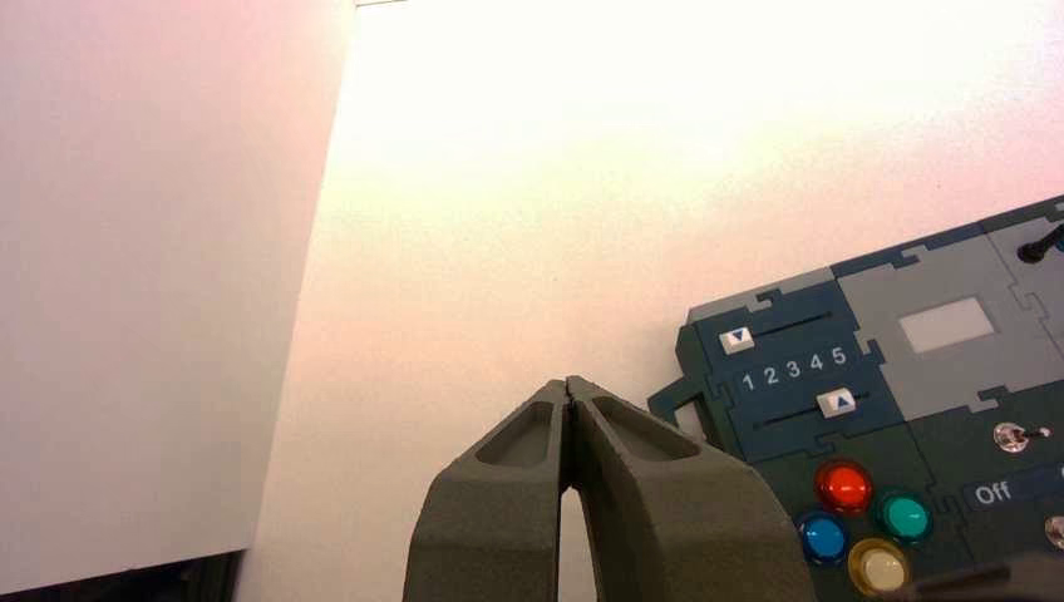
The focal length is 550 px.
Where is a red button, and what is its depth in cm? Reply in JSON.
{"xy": [843, 482], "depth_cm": 32.4}
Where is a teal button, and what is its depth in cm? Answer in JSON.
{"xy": [906, 519], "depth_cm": 31.2}
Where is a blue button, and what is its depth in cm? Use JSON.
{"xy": [822, 532], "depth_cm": 31.9}
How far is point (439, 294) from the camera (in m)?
0.523
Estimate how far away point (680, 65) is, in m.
0.546
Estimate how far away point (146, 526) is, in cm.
38.5
